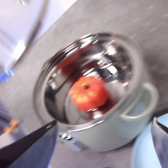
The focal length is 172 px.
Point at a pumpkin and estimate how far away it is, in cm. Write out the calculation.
Location: (88, 92)
Edges: (76, 106), (102, 81)
Span in pixels = sqrt((102 - 76)^2 + (106 - 81)^2) = 36 px
Physical span ≈ 7.7 cm
Distance from the camera = focal length * physical span / span in pixels = 172 * 7.7 / 36 = 36.8 cm
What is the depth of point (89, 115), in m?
0.394
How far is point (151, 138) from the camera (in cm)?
34.8
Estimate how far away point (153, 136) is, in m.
0.123
